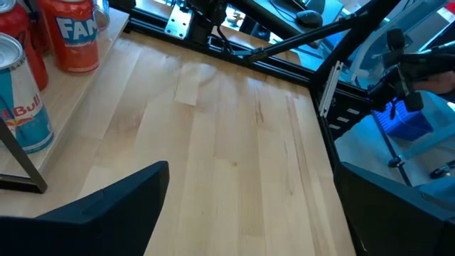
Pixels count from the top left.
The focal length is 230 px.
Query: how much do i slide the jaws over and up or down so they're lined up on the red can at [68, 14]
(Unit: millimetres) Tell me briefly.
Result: That's 215 millimetres left and 95 millimetres up.
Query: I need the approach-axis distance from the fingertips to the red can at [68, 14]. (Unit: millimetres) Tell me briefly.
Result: 223 millimetres ahead.
